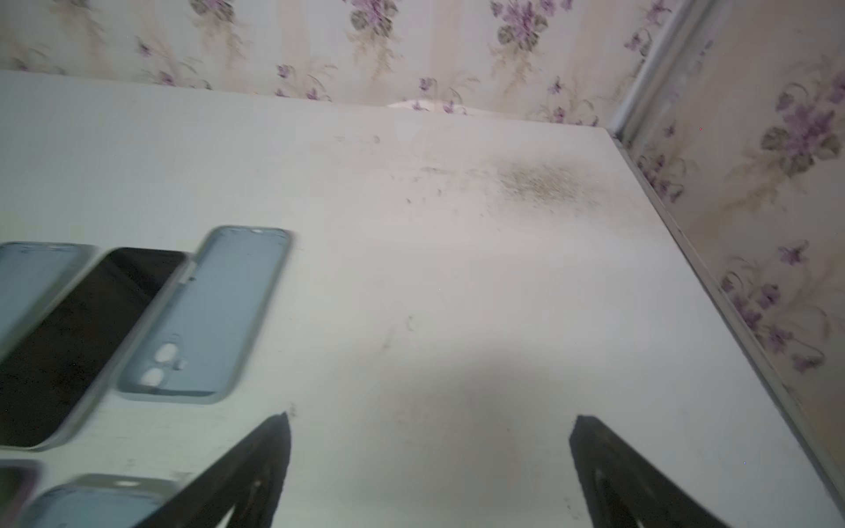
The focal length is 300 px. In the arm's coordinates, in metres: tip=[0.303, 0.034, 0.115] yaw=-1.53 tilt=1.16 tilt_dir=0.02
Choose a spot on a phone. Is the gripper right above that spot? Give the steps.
Phone: pixel (87, 338)
Spot straight below the gripper: (415, 475)
Gap right in the image ~ -0.239 m
Gap up in the image ~ 0.079 m
Image right, in the arm's axes = (cos(yaw), sin(yaw)) = (cos(-1.53), sin(-1.53)) = (0.041, -0.999)
Image up, in the arm's axes = (-sin(yaw), cos(yaw)) = (0.999, 0.041)
Move = gap right * image right + gap up * image up = -0.239 * (0.041, -0.999) + 0.079 * (0.999, 0.041) = (0.069, 0.242) m
Goal = tip + move = (0.303, 0.034) + (0.069, 0.242) = (0.372, 0.276) m
Length of the move = sqrt(0.069**2 + 0.242**2) = 0.252 m
Lined up (within 0.02 m)? 0.252 >= 0.02, so no
